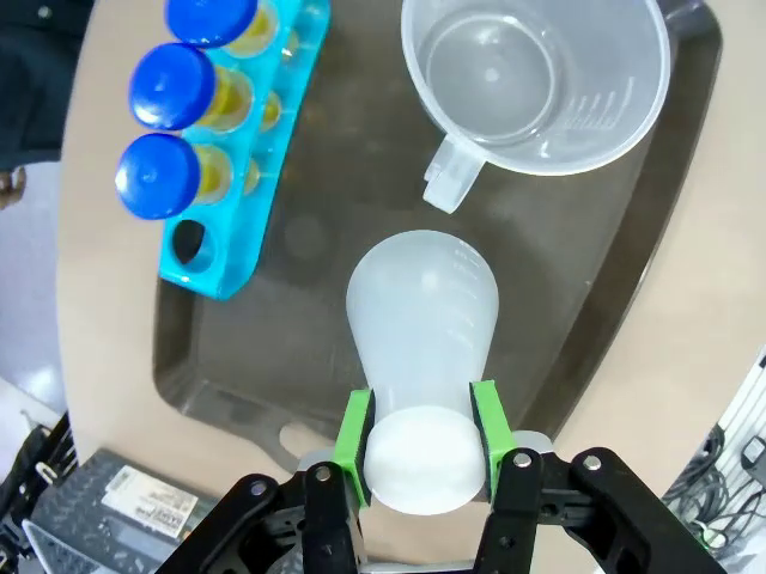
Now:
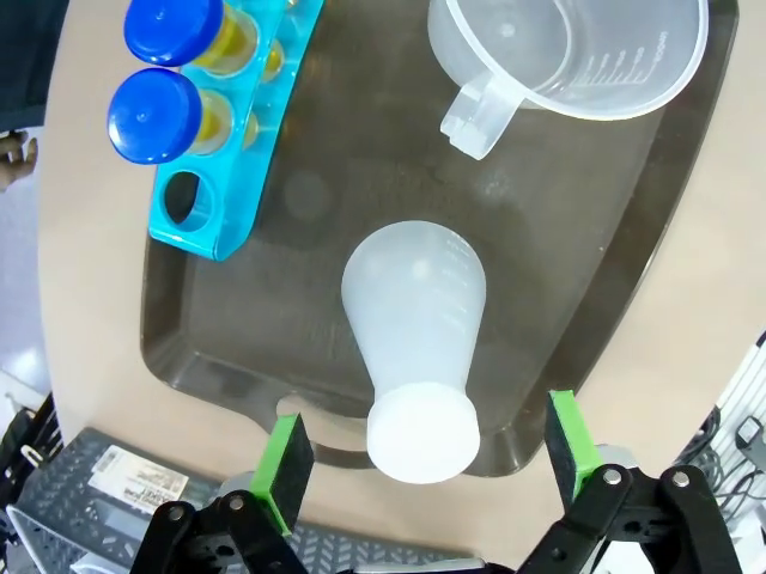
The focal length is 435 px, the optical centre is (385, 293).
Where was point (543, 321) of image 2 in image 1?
[534, 352]
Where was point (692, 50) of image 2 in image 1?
[654, 96]
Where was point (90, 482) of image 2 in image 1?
[103, 500]
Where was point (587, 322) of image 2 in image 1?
[576, 353]
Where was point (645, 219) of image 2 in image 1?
[631, 253]
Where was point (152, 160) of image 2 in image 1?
[158, 216]
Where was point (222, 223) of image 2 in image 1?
[225, 264]
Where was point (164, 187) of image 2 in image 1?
[172, 232]
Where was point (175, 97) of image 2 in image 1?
[176, 159]
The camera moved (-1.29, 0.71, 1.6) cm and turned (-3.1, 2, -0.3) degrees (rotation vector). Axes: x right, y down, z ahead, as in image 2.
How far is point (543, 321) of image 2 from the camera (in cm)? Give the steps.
Match in image 1: (534, 352)
Lens distortion: too large to triangulate
Estimated depth ~ 27.3 cm
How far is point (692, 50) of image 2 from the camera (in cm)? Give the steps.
Match in image 1: (654, 96)
Lens distortion: too large to triangulate
Estimated depth ~ 10.3 cm
